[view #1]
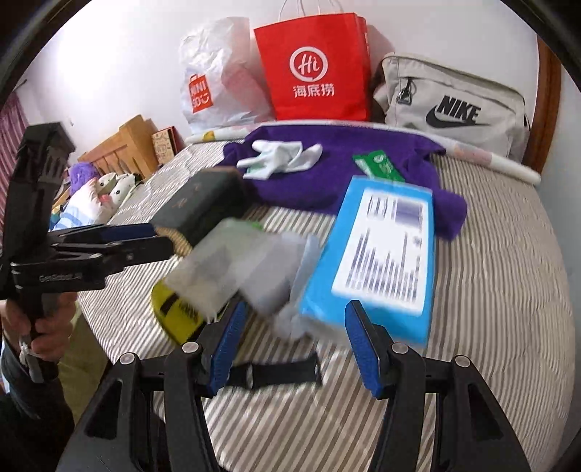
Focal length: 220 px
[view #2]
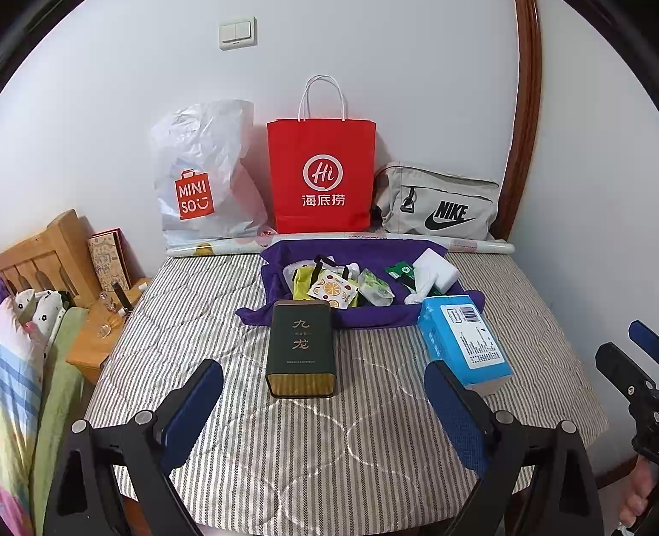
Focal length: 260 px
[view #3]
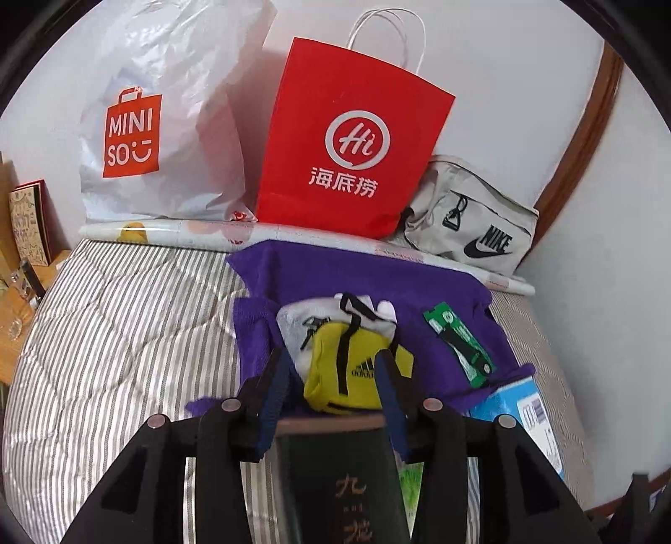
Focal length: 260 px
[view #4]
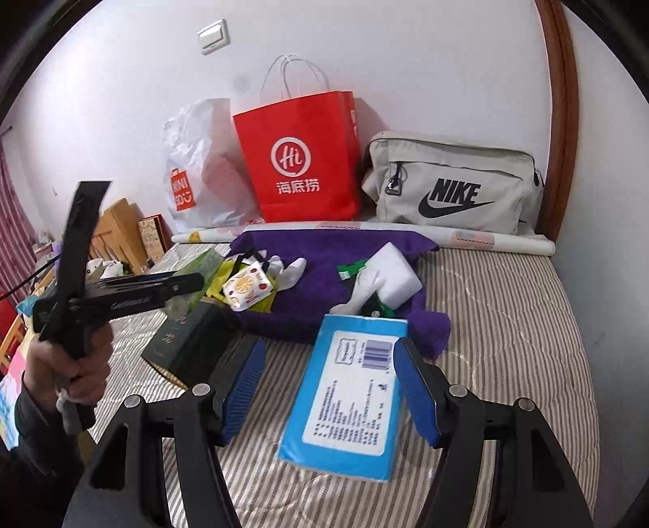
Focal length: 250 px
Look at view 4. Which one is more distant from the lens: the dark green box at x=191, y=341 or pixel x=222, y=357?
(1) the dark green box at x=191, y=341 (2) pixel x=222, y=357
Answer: 2
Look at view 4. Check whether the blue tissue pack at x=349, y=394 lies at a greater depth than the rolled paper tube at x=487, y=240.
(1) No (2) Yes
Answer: 1
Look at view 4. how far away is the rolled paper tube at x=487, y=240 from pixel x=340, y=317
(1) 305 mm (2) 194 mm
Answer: 1
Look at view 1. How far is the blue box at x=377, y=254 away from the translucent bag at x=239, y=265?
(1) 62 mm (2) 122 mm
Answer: 2
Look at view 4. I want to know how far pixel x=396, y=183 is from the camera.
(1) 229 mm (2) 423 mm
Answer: 2
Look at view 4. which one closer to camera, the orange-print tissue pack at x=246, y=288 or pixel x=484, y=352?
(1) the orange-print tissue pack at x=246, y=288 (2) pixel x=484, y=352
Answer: 2
